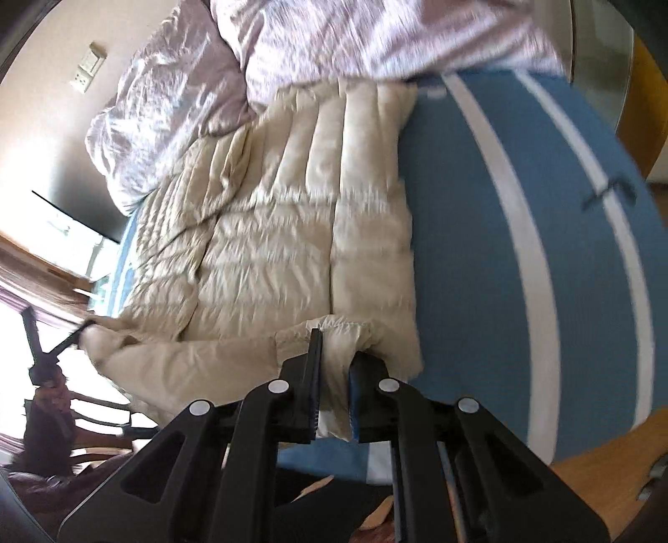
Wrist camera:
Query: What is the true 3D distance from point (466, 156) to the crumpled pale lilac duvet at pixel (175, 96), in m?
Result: 0.556 m
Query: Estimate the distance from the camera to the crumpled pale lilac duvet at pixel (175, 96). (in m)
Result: 0.376 m
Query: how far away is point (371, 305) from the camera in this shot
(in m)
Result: 0.196 m
